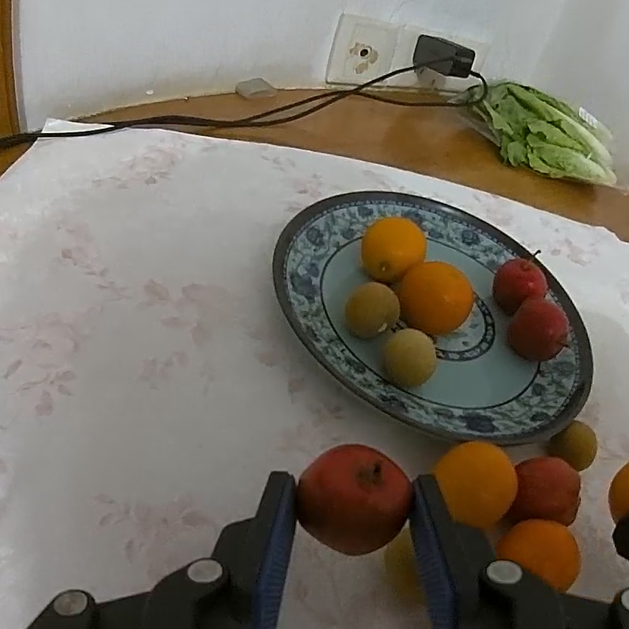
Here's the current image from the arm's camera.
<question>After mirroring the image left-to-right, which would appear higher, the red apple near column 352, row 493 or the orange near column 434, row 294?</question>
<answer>the orange</answer>
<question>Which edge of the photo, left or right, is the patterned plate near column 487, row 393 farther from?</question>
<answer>left</answer>
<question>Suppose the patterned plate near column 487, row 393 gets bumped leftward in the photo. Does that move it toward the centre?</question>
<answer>yes</answer>
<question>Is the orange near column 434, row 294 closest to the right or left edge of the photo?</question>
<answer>right</answer>
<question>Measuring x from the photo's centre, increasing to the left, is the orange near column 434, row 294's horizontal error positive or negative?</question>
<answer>negative</answer>
